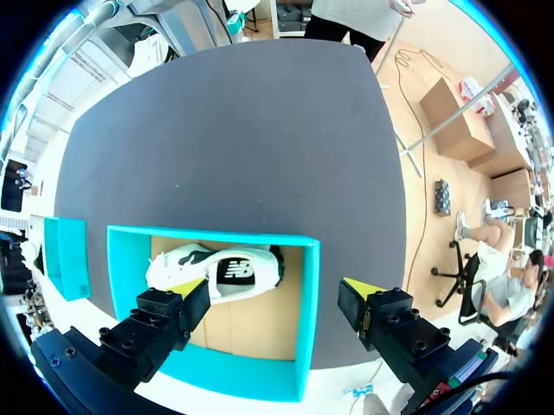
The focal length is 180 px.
Q: Which is closer to the camera if you compare the surface at (278, 265) and the surface at (201, 188)?
A: the surface at (278, 265)
Q: The surface at (228, 275) is how far from the camera (centimeters)?
A: 30 cm
Q: Tell me if the surface at (145, 205) is beyond 52 cm from the camera. Reply YES or NO.
A: NO
Q: Find the distance between the surface at (288, 194) and the camera. (Unit: centimeters)
A: 36 cm
Q: Estimate depth: the surface at (394, 271). (Unit: centimeters)
A: 33 cm
Q: Please report the distance between the lens and the surface at (403, 270). (Unit: centimeters)
A: 33 cm
